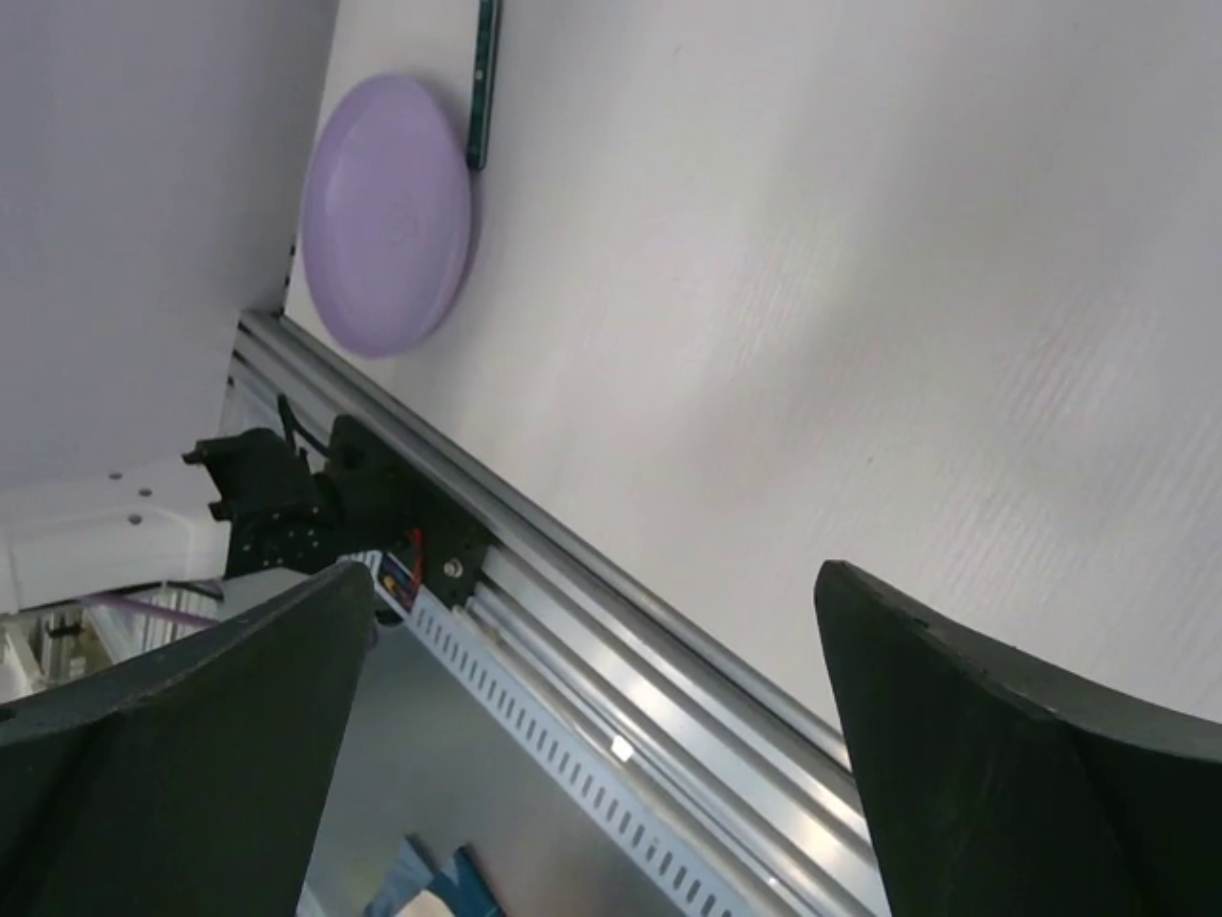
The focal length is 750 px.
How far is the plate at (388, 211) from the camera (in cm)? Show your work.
Real size: about 20.0 cm
Opposite edges: (386, 73), (386, 356)
Apparent size = 356 - 73 = 283 px
Depth = focal length * real size / apparent size = 750 * 20.0 / 283 = 53.0 cm
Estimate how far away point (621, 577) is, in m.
0.45
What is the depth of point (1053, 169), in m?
0.28
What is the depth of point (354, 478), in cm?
52.8
